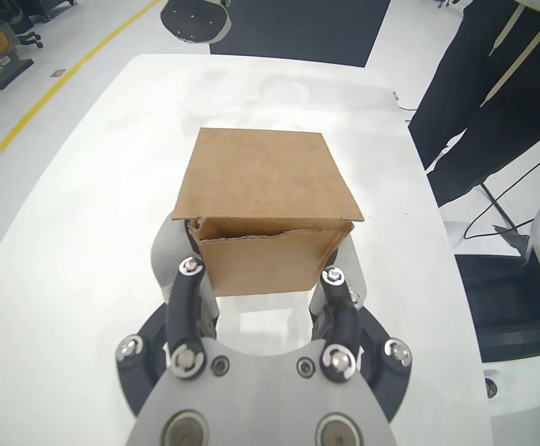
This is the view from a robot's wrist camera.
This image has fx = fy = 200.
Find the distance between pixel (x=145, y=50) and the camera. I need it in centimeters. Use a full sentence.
Relative to the camera, pixel (x=145, y=50) sits at a depth of 179.1 cm.
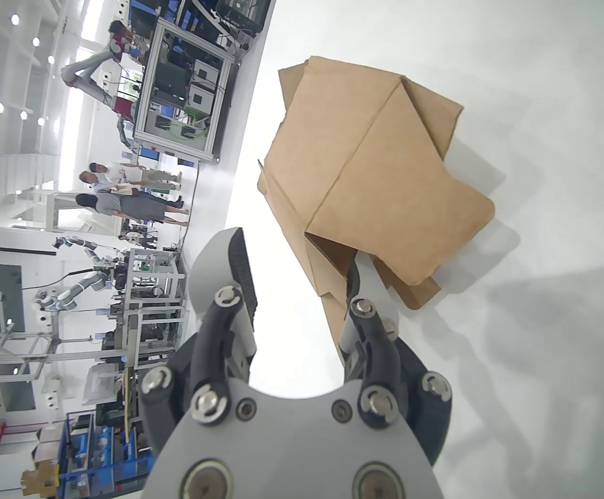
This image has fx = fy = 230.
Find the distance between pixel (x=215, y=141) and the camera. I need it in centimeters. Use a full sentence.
Relative to the camera, pixel (x=215, y=141) sits at a depth of 294.7 cm.
